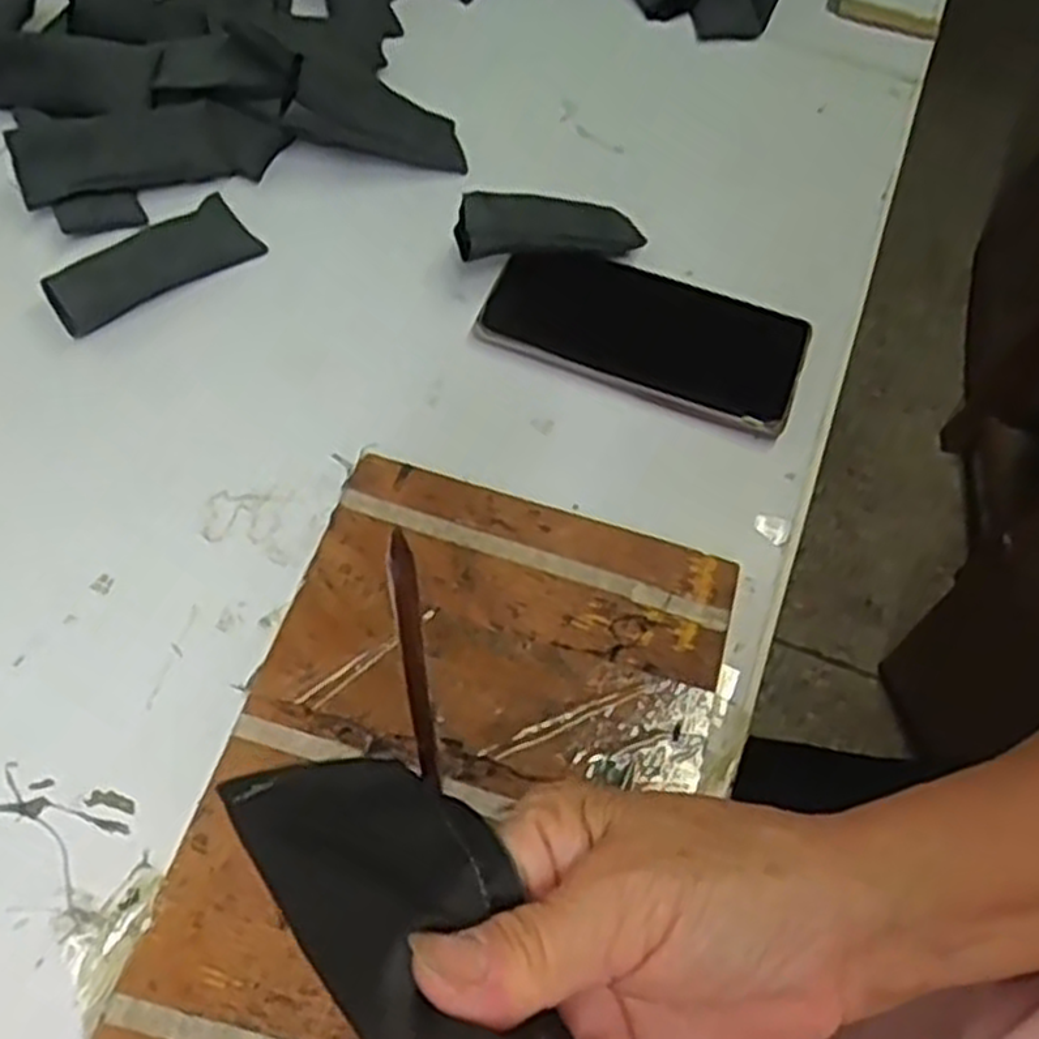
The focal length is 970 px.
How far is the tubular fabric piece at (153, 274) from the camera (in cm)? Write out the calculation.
Edge pixels: (57, 315), (241, 223)
Actual span ≈ 10.3 cm
Apparent span = √((241 - 57)² + (315 - 223)²) = 206 px
Depth = focal length × actual span / apparent span = 970 × 10.3 / 206 = 48.5 cm
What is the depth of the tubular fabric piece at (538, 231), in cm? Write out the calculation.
Edge pixels: (454, 232), (638, 228)
Actual span ≈ 9.6 cm
Apparent span = √((638 - 454)² + (232 - 228)²) = 184 px
Depth = focal length × actual span / apparent span = 970 × 9.6 / 184 = 50.6 cm
